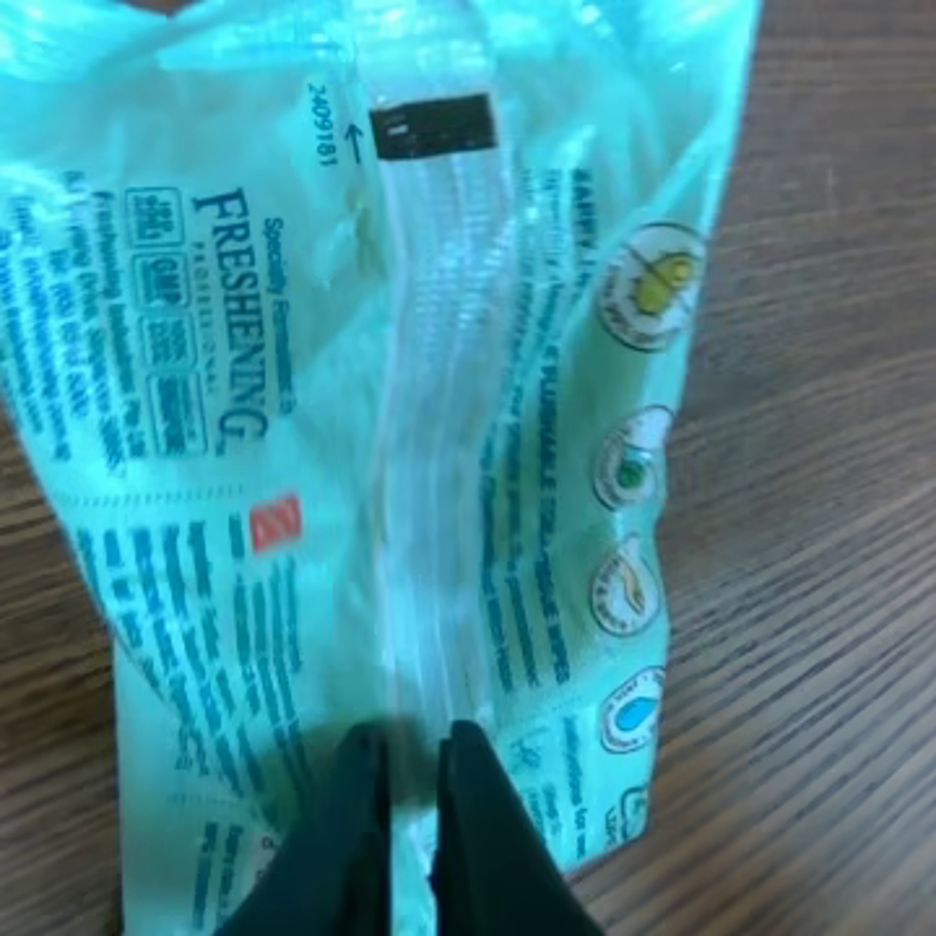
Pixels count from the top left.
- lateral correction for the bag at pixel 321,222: left
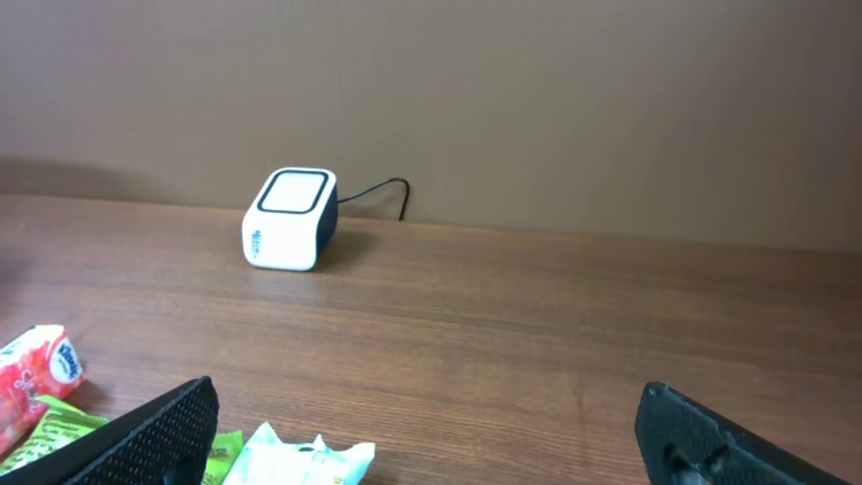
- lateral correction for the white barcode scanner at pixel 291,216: left
